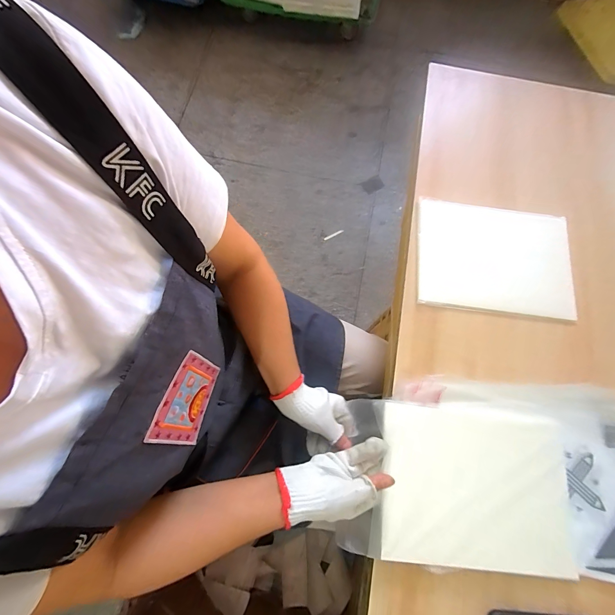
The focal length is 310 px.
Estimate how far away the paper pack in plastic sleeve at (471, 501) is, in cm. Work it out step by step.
Endpoints: (336, 527), (574, 552)
Actual size ≈ 32.1 cm
Size in the image = √((574 − 336)² + (552 − 527)²) = 239 px
Distance = focal length × actual size ÷ size in the image = 310 × 32.1 ÷ 239 = 41.6 cm
